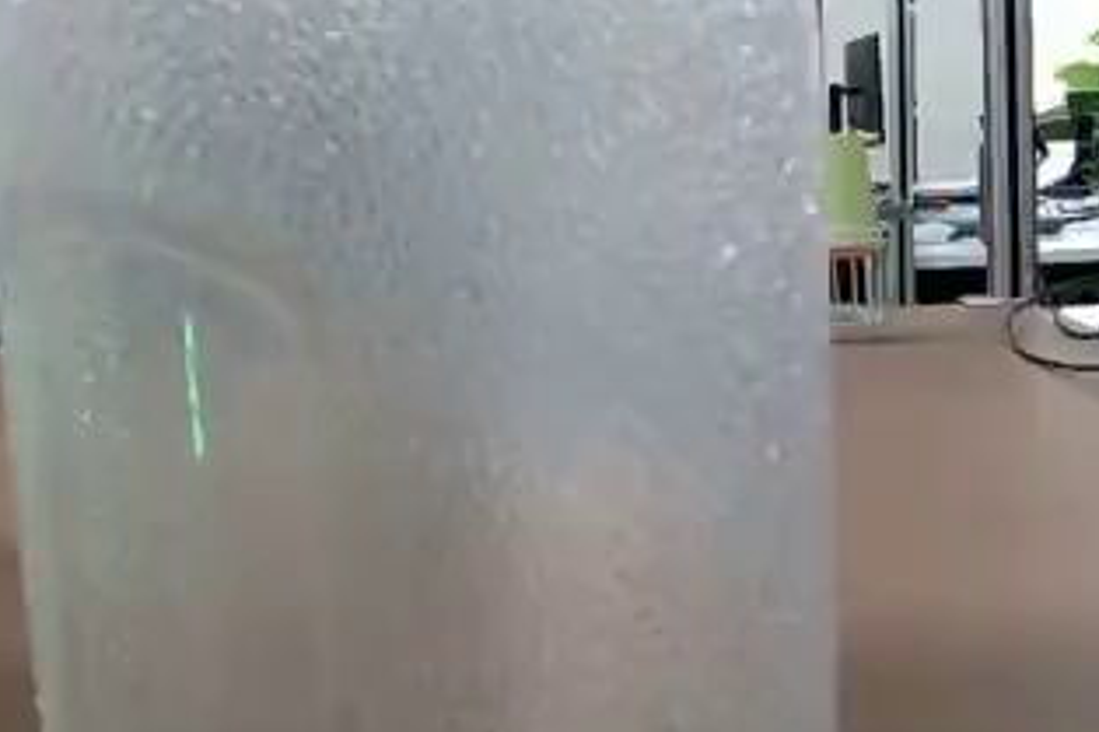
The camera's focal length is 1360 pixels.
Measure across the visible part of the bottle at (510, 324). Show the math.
Real size ≈ 8.1 cm
Opposite edges: (5, 333), (824, 319)
Apparent size = sqrt((824 - 5)^2 + (333 - 319)^2) = 819 px
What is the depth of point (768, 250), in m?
0.131
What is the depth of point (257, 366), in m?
0.118
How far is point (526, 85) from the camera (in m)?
0.116
